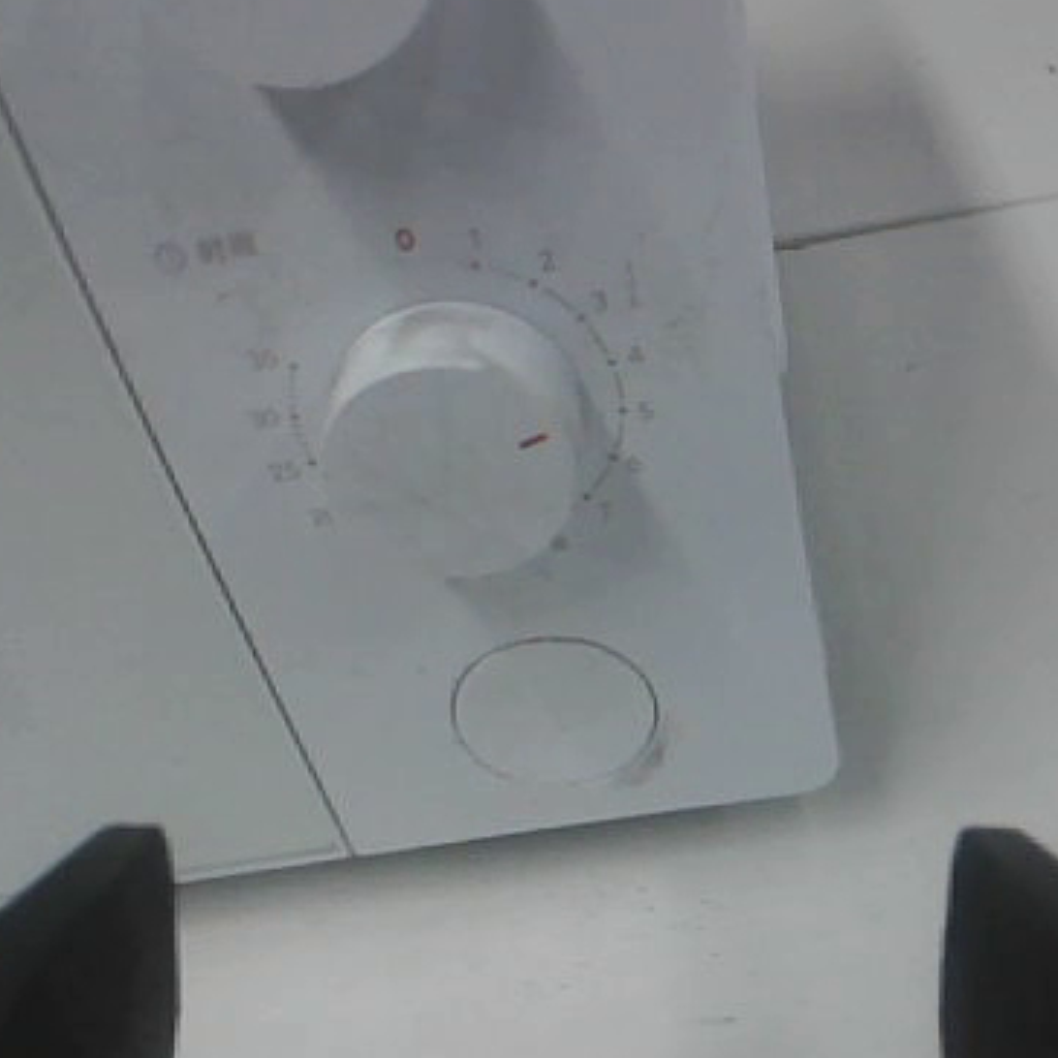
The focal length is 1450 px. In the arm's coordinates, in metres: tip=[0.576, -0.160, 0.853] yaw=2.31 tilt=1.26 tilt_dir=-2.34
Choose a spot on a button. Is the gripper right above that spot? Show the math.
Button: at (556, 716)
Going straight down, the gripper lands: below the picture
Error right in the picture ≈ -0.012 m
Error up in the picture ≈ 0.104 m
Picture right, in the arm's axes = (cos(yaw), sin(yaw)) = (cos(2.31), sin(2.31)) = (-0.674, 0.739)
Picture up, in the arm's axes = (-sin(yaw), cos(yaw)) = (-0.739, -0.674)
Move = error right * picture right + error up * picture up = -0.012 * (-0.674, 0.739) + 0.104 * (-0.739, -0.674) = (-0.069, -0.079) m
New position = tip + move = (0.576, -0.160) + (-0.069, -0.079) = (0.507, -0.239) m
Length of the move = sqrt((-0.069)^2 + (-0.079)^2) = 0.105 m
Lined up (within 0.02 m)? 0.105 >= 0.02, so no
